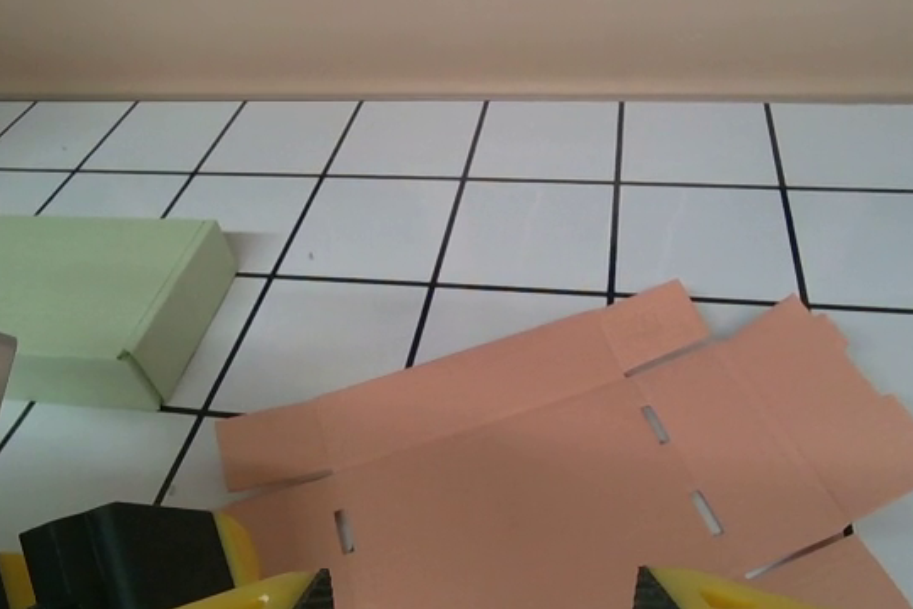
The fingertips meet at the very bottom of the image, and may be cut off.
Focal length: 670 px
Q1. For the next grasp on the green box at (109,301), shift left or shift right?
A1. left

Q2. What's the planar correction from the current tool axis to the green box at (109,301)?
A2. 187mm to the left, then 53mm down

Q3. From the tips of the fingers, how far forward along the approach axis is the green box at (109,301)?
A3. 249mm

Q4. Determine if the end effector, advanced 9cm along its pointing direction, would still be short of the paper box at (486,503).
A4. yes

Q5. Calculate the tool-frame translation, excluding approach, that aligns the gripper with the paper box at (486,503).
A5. 5mm to the right, then 114mm down

